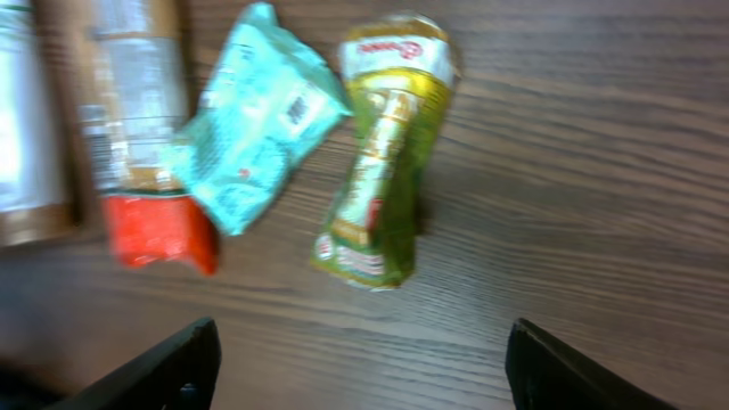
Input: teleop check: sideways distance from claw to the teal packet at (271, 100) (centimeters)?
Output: Something like 5.3cm left.
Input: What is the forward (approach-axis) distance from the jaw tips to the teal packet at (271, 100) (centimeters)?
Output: 14.8cm from the fingertips.
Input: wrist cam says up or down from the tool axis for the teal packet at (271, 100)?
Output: Up, in the camera frame.
